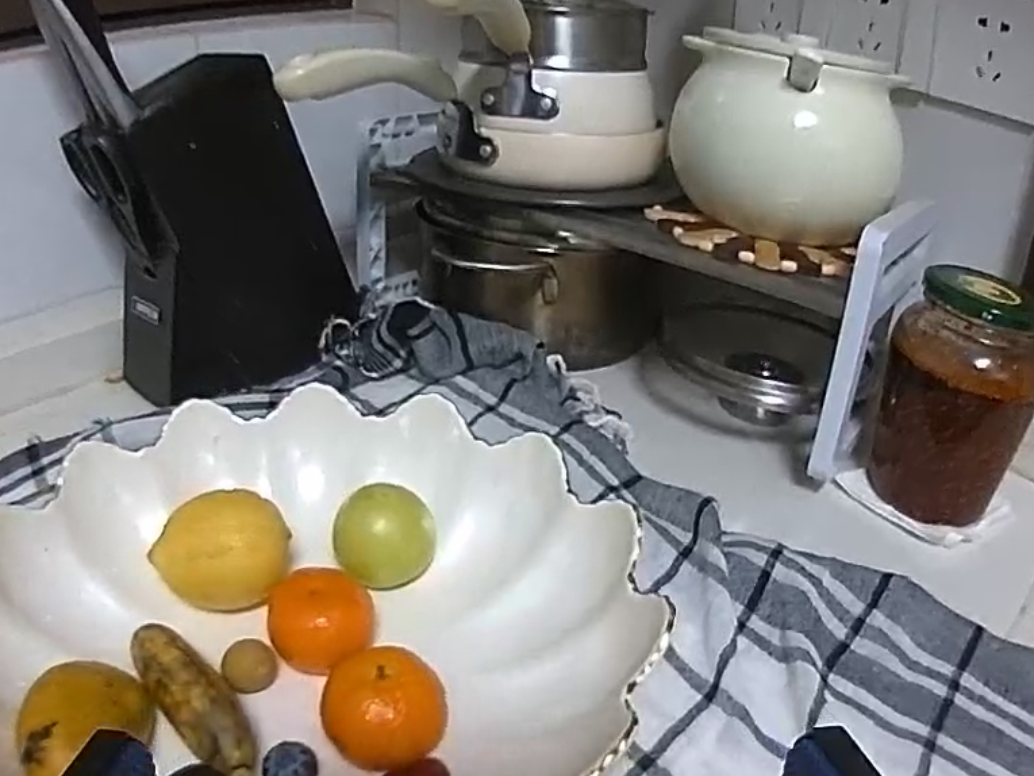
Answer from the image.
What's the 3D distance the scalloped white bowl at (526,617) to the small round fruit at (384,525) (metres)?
0.08 m

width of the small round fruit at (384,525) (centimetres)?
5 cm

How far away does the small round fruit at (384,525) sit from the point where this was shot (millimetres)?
374 mm

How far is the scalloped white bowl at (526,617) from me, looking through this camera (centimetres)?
37 cm

